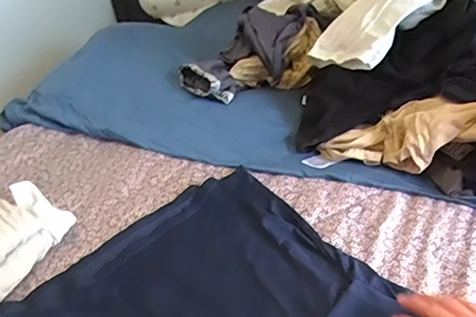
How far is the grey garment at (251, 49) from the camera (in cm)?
95.3
